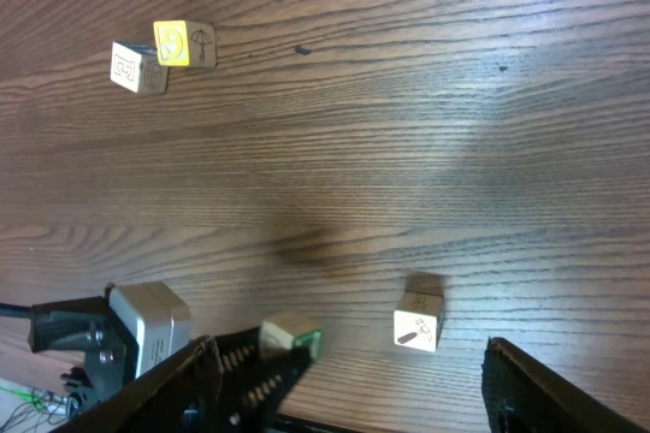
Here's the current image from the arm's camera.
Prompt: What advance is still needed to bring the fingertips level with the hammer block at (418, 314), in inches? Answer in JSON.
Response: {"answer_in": 5.8}

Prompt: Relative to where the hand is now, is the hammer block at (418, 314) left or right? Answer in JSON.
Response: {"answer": "right"}

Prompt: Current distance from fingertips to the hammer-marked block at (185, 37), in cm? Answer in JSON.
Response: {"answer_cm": 26.4}

